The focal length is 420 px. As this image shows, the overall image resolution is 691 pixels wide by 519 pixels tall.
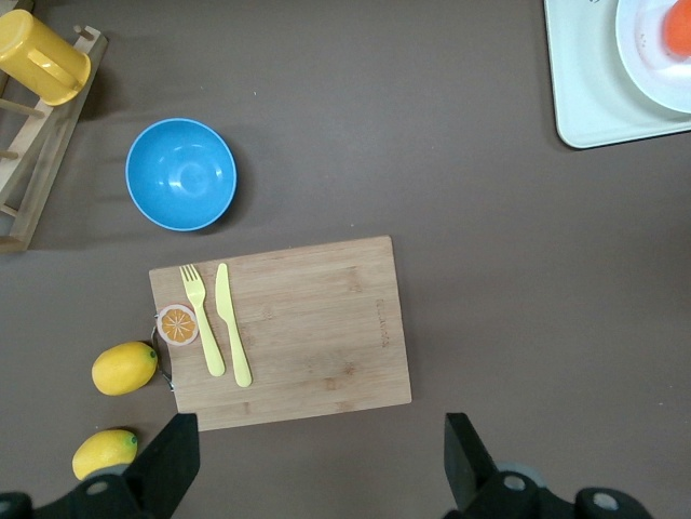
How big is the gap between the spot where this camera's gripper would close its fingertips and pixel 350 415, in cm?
46.4

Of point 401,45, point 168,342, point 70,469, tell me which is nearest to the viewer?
point 401,45

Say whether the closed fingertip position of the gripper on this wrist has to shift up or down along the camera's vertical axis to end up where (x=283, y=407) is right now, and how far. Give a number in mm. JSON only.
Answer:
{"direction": "down", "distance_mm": 139}

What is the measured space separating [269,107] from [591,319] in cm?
52.7

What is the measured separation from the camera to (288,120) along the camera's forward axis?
0.548 metres

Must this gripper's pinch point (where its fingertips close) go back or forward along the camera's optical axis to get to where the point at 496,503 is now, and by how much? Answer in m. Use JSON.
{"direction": "back", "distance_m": 0.068}

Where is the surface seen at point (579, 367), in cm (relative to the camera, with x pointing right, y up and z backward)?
(32.8, -14.6, -59.2)

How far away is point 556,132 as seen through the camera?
0.551 meters

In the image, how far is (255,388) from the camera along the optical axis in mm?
584

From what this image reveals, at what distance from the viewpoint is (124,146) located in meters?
0.553

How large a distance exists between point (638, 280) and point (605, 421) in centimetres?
20.9

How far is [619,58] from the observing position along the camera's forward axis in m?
0.538

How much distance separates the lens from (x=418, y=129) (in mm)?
550

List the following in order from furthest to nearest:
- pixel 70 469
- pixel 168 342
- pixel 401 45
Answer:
pixel 70 469, pixel 168 342, pixel 401 45

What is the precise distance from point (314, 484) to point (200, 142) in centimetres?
50.7

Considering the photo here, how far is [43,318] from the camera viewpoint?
58.3 cm

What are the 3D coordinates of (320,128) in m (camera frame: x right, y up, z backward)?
(-0.038, 0.179, -0.549)

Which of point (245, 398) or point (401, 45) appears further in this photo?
point (245, 398)

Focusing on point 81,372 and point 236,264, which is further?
point 81,372

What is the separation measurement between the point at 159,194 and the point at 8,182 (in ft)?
0.540

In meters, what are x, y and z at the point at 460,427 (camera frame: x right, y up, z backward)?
(0.036, -0.053, -0.135)

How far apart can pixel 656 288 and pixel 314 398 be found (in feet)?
1.644

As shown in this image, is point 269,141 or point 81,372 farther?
point 81,372

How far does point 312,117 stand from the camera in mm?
548

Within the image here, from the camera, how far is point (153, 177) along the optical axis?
530mm

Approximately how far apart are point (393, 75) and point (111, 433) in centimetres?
61.8

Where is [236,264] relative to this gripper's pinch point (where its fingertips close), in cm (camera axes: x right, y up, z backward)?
(-13.9, 6.2, -39.3)
